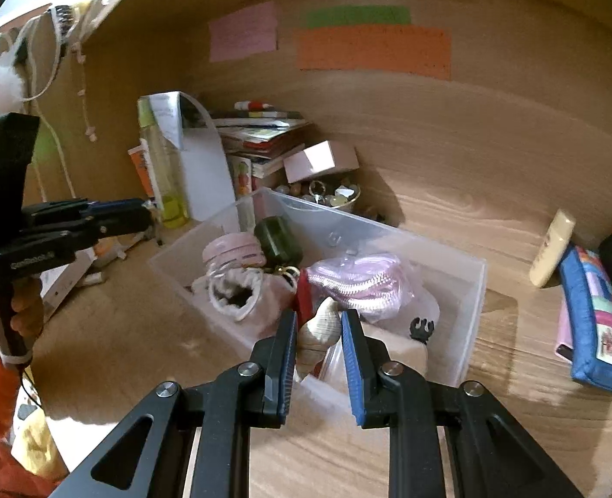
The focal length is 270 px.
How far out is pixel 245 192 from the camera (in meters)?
0.34

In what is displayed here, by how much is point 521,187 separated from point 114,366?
496mm

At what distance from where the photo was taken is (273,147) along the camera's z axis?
0.30 m

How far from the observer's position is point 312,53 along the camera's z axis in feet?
0.94

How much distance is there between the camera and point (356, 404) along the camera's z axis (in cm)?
7.0

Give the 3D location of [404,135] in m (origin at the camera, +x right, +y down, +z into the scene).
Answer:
(0.120, -0.141, 0.296)

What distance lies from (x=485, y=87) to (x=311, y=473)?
0.39 m

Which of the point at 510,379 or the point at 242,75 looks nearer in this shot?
the point at 510,379

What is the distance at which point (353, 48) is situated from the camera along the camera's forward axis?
260 millimetres

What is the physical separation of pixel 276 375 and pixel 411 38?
0.34 m

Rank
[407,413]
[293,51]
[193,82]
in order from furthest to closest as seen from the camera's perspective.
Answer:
[193,82] > [293,51] > [407,413]

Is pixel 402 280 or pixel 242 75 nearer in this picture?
pixel 402 280

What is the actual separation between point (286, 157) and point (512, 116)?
0.28 metres

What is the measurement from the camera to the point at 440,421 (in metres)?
0.06

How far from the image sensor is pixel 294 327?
0.346ft

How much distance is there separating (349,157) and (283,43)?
19.7 centimetres

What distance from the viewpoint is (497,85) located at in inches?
7.74

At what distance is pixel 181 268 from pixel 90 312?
0.18m

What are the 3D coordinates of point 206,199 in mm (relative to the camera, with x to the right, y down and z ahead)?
(-145, -72, 367)

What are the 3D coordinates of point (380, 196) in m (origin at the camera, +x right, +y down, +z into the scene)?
(0.103, -0.073, 0.360)

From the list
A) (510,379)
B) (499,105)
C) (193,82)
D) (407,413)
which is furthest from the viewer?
(193,82)

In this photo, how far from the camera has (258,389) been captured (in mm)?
72

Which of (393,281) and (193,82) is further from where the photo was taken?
(193,82)
